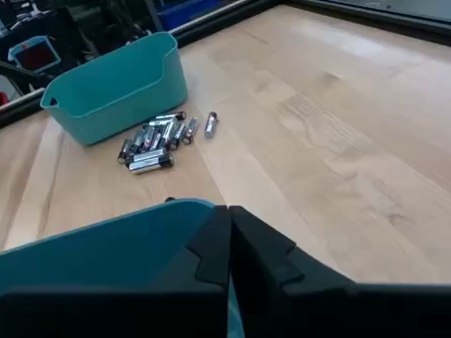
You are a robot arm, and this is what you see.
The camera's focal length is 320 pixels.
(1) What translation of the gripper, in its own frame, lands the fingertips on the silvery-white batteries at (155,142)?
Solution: 65 mm to the left, 61 mm down, 279 mm forward
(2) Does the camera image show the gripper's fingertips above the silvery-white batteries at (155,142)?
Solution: No
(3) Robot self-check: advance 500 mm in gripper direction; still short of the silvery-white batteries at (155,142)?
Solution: No
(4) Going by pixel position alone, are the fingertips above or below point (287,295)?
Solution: Above
